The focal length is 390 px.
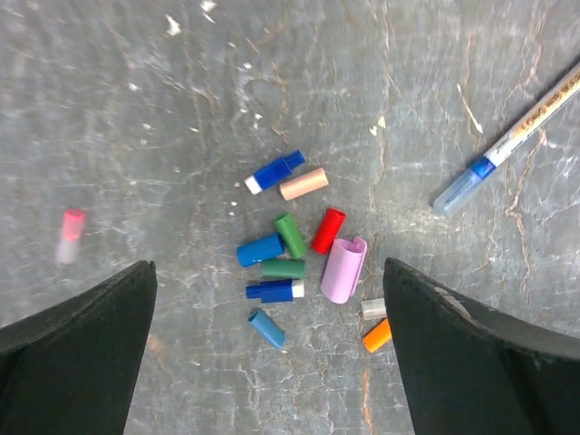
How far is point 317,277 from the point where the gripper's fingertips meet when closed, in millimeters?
137

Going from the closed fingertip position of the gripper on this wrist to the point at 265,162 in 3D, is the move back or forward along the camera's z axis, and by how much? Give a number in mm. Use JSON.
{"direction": "forward", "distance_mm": 111}

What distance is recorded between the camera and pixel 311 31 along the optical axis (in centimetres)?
23.7

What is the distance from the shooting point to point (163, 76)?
24.8 centimetres

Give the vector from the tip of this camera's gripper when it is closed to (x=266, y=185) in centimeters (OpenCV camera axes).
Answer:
(-0.7, -4.0, 10.5)

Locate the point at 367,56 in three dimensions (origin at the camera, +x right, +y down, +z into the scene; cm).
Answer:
(4.7, -9.8, 23.9)

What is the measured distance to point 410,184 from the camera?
0.852 feet

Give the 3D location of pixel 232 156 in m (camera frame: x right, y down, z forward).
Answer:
(-0.039, -0.041, 0.260)

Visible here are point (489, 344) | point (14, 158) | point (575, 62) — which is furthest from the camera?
point (14, 158)

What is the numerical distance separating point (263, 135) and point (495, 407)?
0.684 ft

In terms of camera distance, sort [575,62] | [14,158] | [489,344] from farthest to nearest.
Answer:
[14,158], [575,62], [489,344]

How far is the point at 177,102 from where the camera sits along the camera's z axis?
0.827 feet

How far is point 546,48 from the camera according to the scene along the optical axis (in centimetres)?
23.4

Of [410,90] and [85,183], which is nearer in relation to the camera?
[410,90]

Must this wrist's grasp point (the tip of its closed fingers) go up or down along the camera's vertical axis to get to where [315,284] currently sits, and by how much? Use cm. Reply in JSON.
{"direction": "down", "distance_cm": 2.9}

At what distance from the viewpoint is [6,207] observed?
0.278 meters

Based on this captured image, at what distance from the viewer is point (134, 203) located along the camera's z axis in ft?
0.895

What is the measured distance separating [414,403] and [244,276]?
181mm

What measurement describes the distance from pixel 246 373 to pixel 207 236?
117 millimetres

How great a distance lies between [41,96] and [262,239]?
177 millimetres

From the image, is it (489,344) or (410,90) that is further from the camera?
(410,90)

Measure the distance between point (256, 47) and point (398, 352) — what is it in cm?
19.3

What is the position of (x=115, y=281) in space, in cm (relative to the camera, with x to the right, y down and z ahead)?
(-5.3, 1.9, 11.5)

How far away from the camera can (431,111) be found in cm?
24.7

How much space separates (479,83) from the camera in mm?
241

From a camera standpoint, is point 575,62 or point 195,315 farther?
point 195,315

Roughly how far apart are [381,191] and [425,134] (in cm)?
4.5
